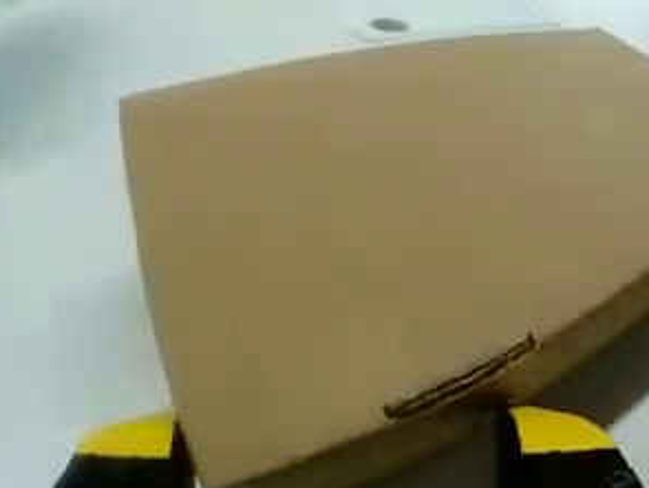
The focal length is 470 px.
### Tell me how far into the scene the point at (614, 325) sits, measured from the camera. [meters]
0.126

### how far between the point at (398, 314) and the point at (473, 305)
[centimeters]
1.8

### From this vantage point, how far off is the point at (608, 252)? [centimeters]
11.5

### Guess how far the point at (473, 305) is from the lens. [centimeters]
10.5

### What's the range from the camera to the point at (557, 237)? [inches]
4.7

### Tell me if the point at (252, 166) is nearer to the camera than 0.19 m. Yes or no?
Yes

